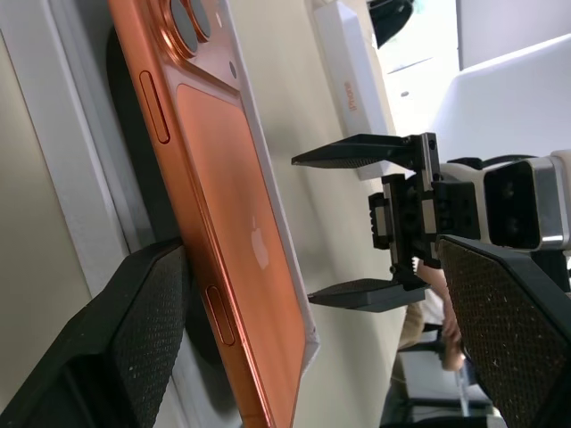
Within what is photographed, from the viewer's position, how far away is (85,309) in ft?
0.208

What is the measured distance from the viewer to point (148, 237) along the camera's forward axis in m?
0.108

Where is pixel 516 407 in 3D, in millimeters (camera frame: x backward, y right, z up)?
(-66, 44, -36)

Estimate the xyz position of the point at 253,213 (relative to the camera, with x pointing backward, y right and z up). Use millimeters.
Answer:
(-140, -13, 1)

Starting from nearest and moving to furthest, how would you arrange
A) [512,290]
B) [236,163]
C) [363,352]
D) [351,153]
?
[512,290], [236,163], [351,153], [363,352]

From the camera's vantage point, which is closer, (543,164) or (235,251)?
(235,251)

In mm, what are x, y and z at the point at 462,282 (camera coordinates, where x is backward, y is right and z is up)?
(-88, 44, -17)

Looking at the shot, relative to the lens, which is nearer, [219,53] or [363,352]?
[219,53]

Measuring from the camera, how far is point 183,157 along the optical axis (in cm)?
9.1

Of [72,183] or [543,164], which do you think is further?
[543,164]

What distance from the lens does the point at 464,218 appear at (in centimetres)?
19.3

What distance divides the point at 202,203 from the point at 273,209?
90mm

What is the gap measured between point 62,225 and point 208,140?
0.046m

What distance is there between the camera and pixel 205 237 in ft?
0.304

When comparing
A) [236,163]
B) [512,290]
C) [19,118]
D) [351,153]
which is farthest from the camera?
[351,153]

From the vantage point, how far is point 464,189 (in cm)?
19.2

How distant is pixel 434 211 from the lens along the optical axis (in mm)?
199

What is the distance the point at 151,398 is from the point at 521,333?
0.236ft

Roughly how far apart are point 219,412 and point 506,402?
0.299ft

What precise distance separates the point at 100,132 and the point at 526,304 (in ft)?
0.371

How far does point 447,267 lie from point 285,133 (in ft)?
0.568

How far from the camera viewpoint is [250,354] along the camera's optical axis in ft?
0.322

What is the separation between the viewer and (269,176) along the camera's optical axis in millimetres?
184
